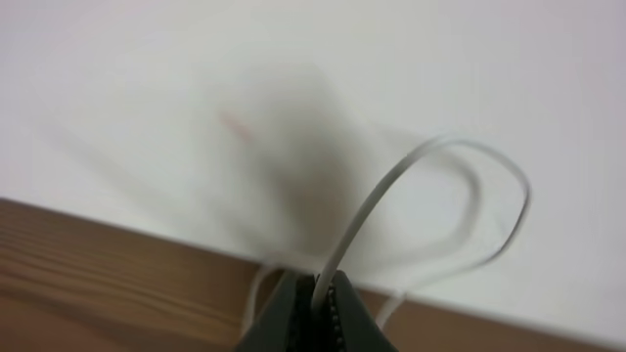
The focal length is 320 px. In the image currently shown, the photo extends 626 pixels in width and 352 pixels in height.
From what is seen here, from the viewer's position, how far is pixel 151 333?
26.0cm

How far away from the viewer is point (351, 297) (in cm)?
7.5

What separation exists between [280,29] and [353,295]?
0.196m

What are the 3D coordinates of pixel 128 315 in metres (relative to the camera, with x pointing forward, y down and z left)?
(0.267, 0.118, 0.158)

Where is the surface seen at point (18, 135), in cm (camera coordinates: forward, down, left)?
(27.2, -3.5, 25.7)

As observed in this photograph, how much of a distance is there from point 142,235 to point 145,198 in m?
0.051

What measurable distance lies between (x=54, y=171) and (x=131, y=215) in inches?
3.00

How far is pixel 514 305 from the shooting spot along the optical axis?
0.951 ft

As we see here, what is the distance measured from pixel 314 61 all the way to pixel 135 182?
0.623 feet

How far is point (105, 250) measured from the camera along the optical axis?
0.984 feet

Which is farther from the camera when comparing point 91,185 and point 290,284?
point 91,185

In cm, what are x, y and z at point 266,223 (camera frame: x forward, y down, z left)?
(28.6, 4.2, 4.4)

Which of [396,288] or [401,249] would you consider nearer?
[401,249]

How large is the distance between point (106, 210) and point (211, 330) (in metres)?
0.156

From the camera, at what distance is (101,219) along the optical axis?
31.8cm

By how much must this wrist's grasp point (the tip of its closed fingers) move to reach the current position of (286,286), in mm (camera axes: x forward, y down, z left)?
(-14, -5, 6)

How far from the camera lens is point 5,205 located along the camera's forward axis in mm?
316

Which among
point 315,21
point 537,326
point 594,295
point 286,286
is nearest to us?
point 286,286

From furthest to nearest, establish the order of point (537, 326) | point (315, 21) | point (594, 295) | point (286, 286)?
point (537, 326)
point (594, 295)
point (315, 21)
point (286, 286)

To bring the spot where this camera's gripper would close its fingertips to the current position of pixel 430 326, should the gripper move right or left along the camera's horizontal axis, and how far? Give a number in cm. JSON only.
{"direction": "right", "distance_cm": 10.8}

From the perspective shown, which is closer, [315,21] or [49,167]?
[315,21]

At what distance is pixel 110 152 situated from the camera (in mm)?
270

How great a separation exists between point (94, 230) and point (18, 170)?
0.084 m

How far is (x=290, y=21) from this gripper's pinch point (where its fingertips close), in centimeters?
18.6

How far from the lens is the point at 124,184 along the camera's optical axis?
283 millimetres

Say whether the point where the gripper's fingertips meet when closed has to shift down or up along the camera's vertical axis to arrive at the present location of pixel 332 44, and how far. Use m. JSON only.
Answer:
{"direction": "up", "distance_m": 0.125}

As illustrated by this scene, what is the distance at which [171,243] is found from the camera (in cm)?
31.4
